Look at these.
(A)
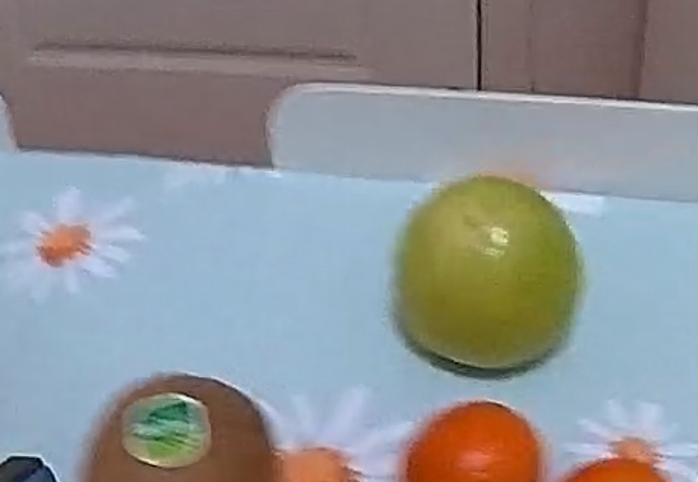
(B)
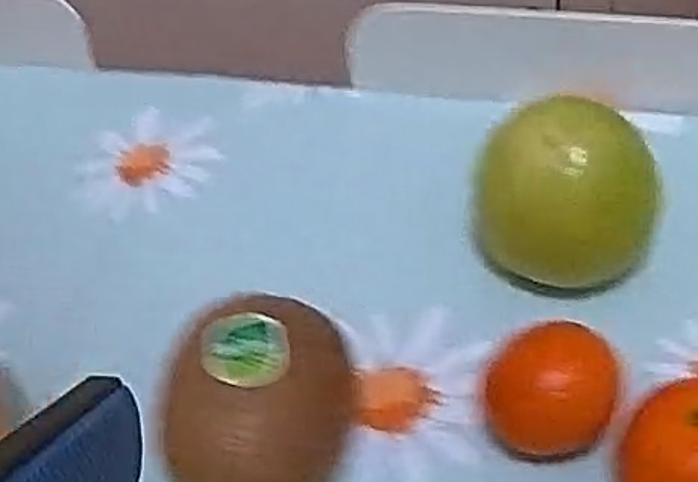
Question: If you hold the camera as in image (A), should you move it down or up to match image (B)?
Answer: Down.

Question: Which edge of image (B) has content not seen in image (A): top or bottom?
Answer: Bottom.

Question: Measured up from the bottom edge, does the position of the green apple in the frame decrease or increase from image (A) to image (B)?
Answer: Increase.

